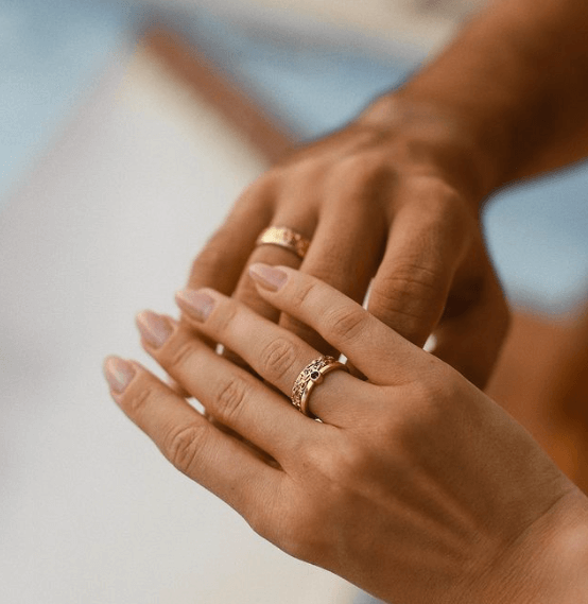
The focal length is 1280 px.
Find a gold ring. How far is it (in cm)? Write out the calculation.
Position in the image: (312, 380)
Opposite edges: (293, 404), (331, 357)
Apparent size = sqrt((331 - 293)^2 + (404 - 357)^2) = 60 px
Real size: about 1.8 cm
Distance from the camera = focal length * real size / apparent size = 1280 * 1.8 / 60 = 38.4 cm
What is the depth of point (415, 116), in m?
0.480
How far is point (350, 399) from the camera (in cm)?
37.0
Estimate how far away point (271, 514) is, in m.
0.370
